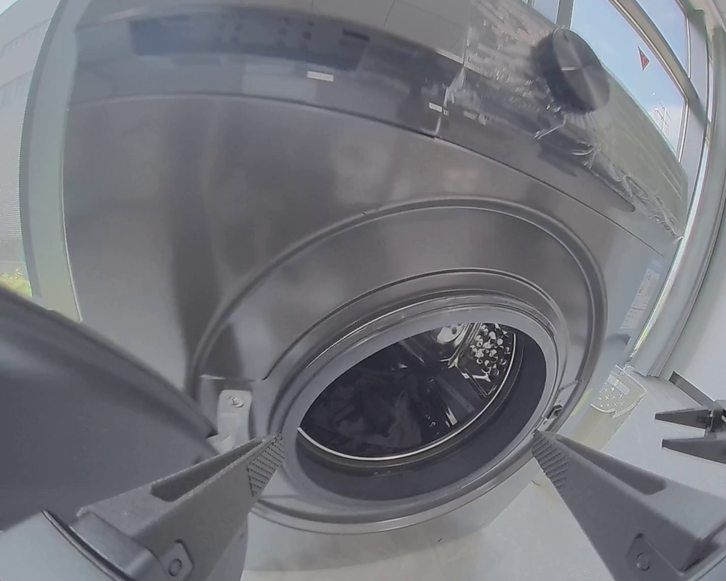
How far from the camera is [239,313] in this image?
148mm

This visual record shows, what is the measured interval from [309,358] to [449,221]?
12.3 centimetres

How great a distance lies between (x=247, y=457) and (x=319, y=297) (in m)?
0.094

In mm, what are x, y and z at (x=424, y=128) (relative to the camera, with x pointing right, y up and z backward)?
(28, 81, -118)

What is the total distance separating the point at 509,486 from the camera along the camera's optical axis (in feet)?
1.137

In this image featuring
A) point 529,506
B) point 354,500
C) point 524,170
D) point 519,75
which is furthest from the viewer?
point 529,506

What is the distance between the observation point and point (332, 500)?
26.6 centimetres

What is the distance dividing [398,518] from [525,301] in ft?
1.202

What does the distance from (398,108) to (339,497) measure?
1.225ft

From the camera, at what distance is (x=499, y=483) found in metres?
0.328

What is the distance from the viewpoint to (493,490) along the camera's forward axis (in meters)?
0.336

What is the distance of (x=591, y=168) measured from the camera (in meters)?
0.134

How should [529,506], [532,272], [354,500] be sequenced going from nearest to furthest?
1. [532,272]
2. [354,500]
3. [529,506]

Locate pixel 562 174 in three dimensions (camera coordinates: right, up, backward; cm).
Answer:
(12.8, 7.9, -13.6)

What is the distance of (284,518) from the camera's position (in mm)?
260

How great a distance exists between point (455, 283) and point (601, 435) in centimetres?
80.2

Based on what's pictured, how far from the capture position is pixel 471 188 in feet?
0.446

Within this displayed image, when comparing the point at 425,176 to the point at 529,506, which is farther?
the point at 529,506

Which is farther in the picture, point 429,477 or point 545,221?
point 429,477

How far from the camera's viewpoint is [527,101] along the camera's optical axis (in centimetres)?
11.0

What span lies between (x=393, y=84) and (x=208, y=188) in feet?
0.327

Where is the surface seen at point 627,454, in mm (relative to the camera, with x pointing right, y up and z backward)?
(1052, -669, -622)
